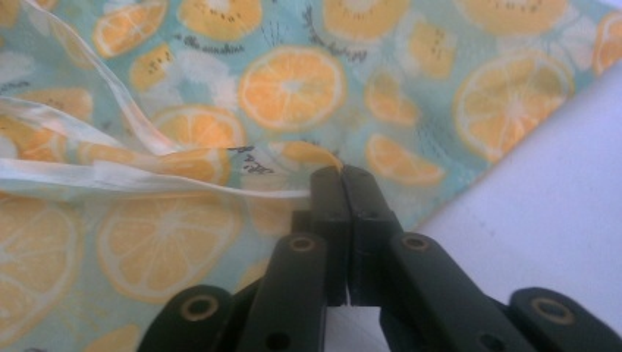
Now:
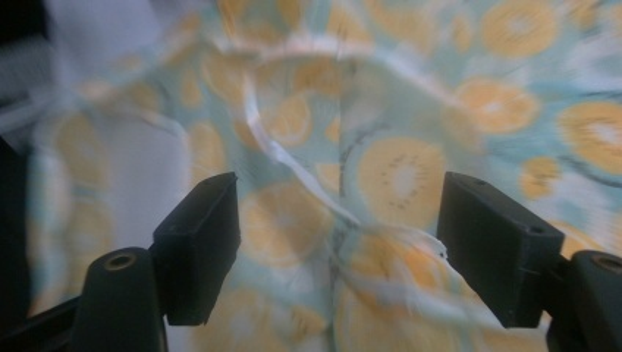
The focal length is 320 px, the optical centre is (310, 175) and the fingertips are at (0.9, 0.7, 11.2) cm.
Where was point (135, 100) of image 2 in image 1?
out of view
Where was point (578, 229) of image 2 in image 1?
[207, 103]
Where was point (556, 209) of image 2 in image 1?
[178, 91]
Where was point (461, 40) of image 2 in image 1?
out of view
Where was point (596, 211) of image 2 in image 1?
[219, 80]
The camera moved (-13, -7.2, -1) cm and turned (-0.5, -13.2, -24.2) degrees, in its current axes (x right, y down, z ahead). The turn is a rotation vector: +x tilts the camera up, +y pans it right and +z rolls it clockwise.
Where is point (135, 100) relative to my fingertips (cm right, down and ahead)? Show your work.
In image 1: out of view, so can't triangulate
Estimated depth ≈ 23.6 cm
Right of the camera = (x − centre x) × depth / focal length = (135 − 310) × 23.6 / 320 = -12.9 cm
Down from the camera = (y − centre y) × depth / focal length = (100 − 175) × 23.6 / 320 = -5.5 cm
From the fingertips = (right, down, depth) − fingertips = (-12.9, -5.5, 23.6) − (0.9, 0.7, 11.2) = (-13.8, -6.2, 12.4) cm
Between the fingers? no
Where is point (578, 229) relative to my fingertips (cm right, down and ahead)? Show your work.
In image 1: (207, 103)
Lens distortion: small
Corrected for the turn = (207, 103) rotated by (0.5, 13.2, 24.2) degrees = (319, 83)
Shift in x = 319 − 578 = -259 px
Pixels from centre = 319 − 310 = 9 px
Depth = (focal length × move right − pixels from centre × move ahead) / shift = (320 × (-13) − 9 × (-1)) / (-259) = (-4160 − (-9)) / (-259) = -4151 / (-259) = 16.0 cm
Right of the camera ≈ 13.6 cm
Down from the camera ≈ 2.7 cm
From the fingertips = (right, down, depth) − fingertips = (13.6, 2.7, 16.0) − (0.9, 0.7, 11.2) = (12.7, 2.0, 4.8) cm
Between the fingers? no
